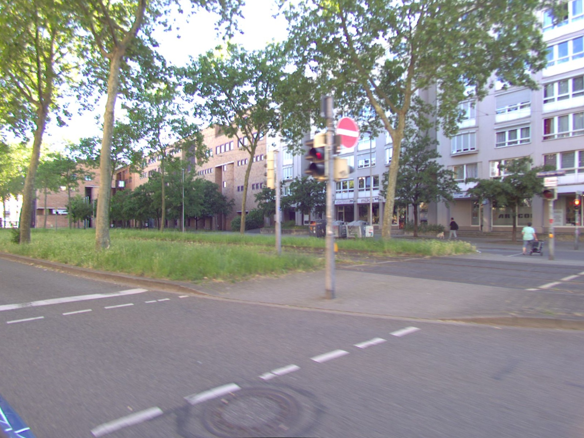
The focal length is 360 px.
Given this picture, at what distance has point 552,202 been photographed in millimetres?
29961

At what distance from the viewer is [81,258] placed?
469 inches

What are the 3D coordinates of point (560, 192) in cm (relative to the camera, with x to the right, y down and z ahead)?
(1983, -188, 2750)

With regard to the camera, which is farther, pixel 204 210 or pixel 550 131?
pixel 204 210

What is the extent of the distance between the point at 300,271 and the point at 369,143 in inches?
1347

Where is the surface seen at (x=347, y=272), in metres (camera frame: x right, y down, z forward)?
(1.50, 1.39, 9.88)

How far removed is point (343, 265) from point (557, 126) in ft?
83.8

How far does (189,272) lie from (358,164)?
36.6m

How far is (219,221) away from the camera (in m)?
71.4

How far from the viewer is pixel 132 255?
35.7 ft

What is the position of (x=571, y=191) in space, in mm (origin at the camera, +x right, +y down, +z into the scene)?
(20405, -1996, 27221)

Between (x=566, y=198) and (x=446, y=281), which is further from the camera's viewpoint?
(x=566, y=198)

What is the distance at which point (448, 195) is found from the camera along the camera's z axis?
29327 millimetres

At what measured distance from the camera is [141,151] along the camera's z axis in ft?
118

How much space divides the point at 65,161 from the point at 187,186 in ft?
53.0

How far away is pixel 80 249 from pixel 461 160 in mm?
31164

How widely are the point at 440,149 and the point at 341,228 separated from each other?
1235 cm

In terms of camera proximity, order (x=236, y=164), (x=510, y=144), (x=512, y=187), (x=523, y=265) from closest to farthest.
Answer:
(x=523, y=265) < (x=512, y=187) < (x=510, y=144) < (x=236, y=164)

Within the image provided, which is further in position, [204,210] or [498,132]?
[204,210]

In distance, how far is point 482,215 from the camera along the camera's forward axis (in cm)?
3413

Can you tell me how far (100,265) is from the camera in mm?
10513

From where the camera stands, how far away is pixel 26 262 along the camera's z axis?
13.6 m

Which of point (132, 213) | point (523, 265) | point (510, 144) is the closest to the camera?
point (523, 265)
